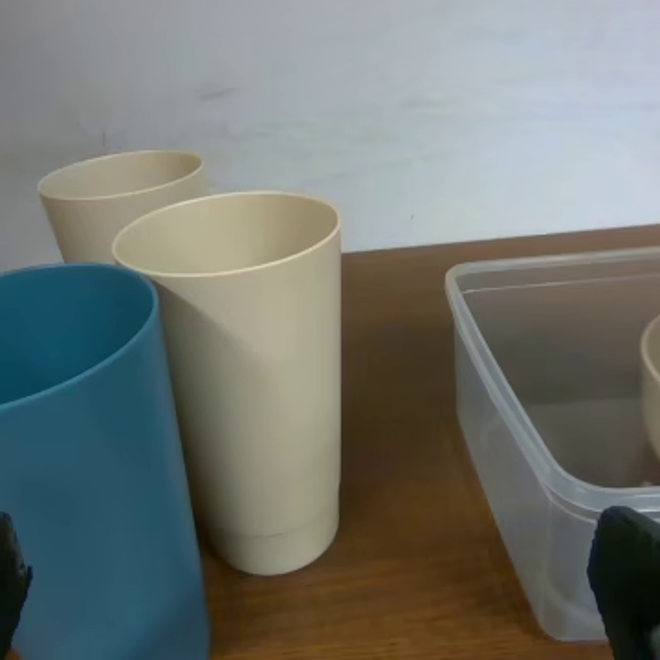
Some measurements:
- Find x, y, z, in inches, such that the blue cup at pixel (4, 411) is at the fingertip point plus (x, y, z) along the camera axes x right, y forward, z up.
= (-3.2, 2.5, 0.5)
